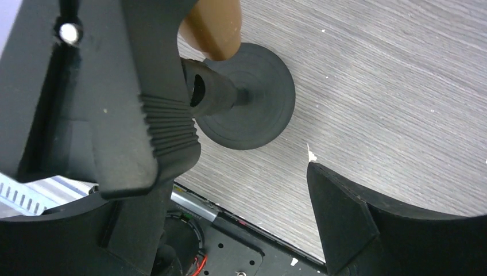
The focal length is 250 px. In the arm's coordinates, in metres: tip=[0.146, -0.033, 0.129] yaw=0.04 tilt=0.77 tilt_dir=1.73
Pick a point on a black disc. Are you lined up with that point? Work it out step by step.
Black disc: pixel (258, 115)
Where the gripper would land if lowered straight down: (252, 143)
Error right in the picture ≈ 0.006 m
Error up in the picture ≈ 0.030 m
Picture right, in the arm's axes = (cos(yaw), sin(yaw)) = (cos(0.04), sin(0.04)) = (0.999, 0.040)
Picture up, in the arm's axes = (-sin(yaw), cos(yaw)) = (-0.040, 0.999)
Move = error right × picture right + error up × picture up = 0.006 × (0.999, 0.040) + 0.030 × (-0.040, 0.999) = (0.005, 0.030) m
Target = tip + move = (0.146, -0.033) + (0.005, 0.030) = (0.151, -0.003) m
Length of the move = √(0.005² + 0.030²) = 0.030 m
Lined up (within 0.02 m)? 0.030 ≥ 0.02, so no
